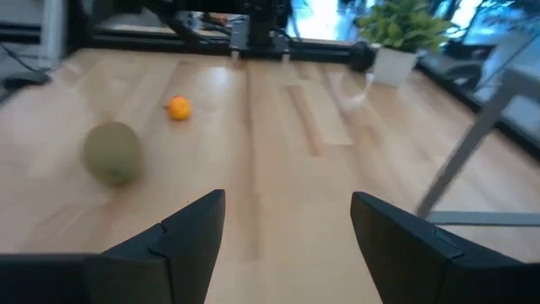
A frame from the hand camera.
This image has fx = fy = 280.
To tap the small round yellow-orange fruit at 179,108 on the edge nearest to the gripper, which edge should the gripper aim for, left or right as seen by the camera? Right
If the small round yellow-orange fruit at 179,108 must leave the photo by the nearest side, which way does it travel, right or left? Left
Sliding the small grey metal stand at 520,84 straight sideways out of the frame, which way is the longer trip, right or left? Left
